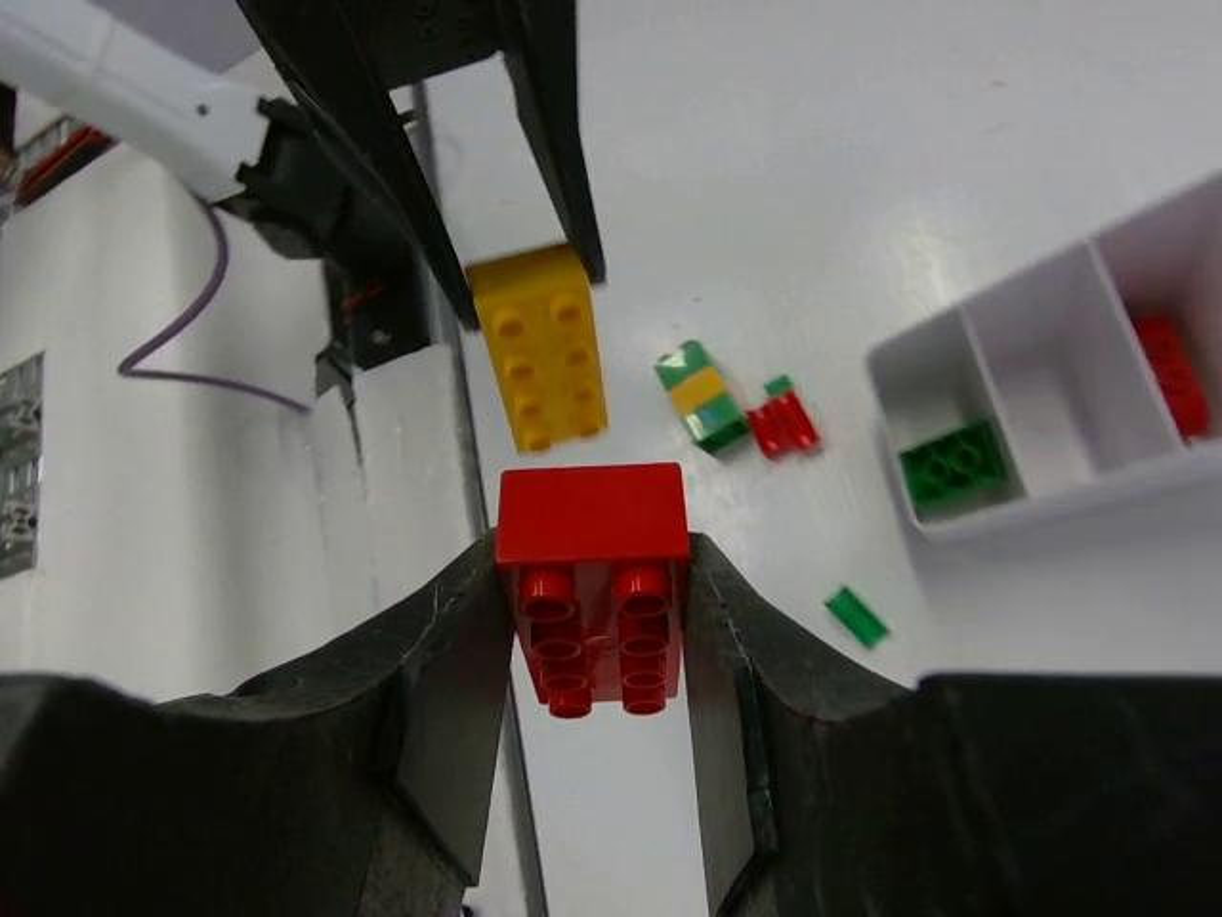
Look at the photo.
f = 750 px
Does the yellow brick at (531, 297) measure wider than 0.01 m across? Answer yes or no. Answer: Yes
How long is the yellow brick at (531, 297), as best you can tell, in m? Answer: 0.057 m
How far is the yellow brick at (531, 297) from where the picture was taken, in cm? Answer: 19.4 cm
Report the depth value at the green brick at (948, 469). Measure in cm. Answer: 37.8 cm
